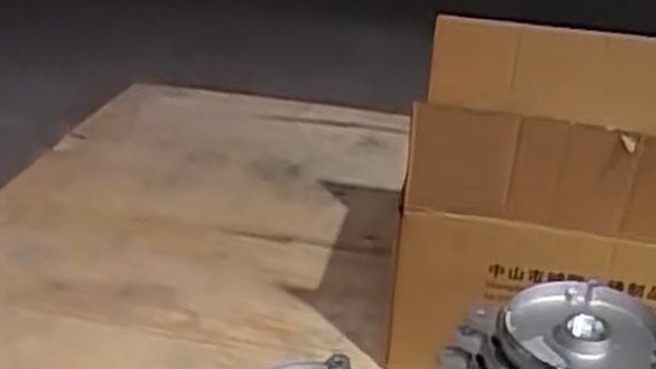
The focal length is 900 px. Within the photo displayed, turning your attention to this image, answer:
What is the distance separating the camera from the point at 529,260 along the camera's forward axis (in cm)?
89.2

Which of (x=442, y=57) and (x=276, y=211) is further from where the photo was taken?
(x=276, y=211)

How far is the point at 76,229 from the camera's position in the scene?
118.4 centimetres

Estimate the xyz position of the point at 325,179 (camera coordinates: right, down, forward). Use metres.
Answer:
(-0.004, -0.007, 1.354)

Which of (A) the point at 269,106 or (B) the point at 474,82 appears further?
(A) the point at 269,106

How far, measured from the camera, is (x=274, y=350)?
3.291 feet

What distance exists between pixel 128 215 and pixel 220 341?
0.31 meters

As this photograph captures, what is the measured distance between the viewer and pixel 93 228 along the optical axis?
3.972ft

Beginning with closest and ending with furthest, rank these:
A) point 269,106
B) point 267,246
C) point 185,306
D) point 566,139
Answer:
point 566,139 → point 185,306 → point 267,246 → point 269,106

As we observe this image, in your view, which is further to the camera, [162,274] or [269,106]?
[269,106]

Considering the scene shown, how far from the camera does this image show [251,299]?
1.08 meters

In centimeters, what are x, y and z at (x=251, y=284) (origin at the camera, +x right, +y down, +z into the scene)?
(-9.5, 12.4, 111.6)

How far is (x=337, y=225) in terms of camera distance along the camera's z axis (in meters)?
1.24

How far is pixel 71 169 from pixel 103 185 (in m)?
0.07

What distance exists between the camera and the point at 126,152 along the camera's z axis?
140.5 centimetres

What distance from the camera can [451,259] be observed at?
2.994 ft

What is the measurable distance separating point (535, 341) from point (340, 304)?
41.1cm

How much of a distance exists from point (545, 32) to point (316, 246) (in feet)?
1.29

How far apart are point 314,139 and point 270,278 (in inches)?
15.90

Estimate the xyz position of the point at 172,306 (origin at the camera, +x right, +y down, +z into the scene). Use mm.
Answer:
(-185, 145, 1068)

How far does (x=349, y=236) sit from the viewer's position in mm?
1235

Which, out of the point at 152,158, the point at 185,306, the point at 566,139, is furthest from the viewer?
the point at 152,158

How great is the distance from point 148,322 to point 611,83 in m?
0.61
